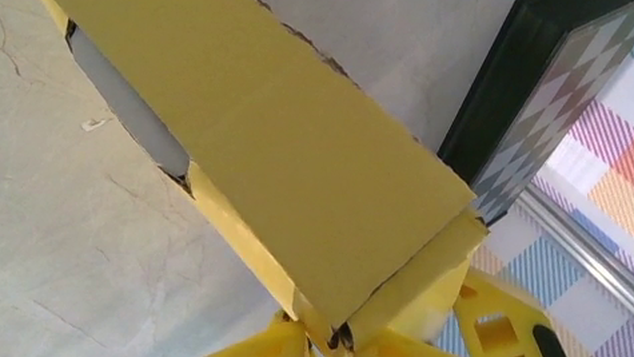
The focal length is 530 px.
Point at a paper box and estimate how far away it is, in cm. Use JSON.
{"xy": [239, 116], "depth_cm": 9.8}
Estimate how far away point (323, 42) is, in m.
0.250
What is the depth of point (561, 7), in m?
0.349
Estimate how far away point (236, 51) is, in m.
0.104
